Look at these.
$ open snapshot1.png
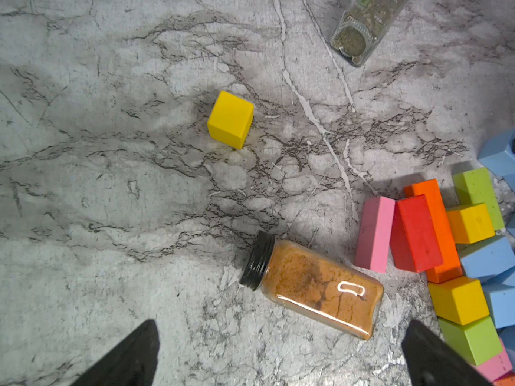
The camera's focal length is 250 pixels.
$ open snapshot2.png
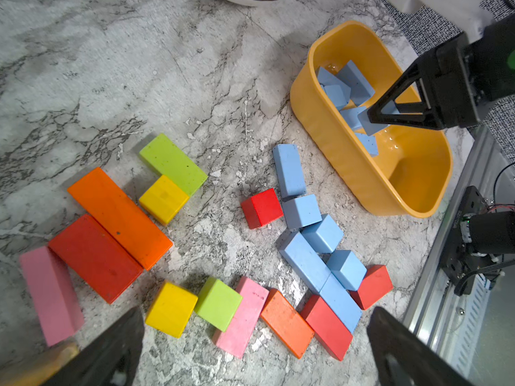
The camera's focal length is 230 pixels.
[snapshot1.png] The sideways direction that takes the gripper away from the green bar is left.
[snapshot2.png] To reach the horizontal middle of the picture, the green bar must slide right.
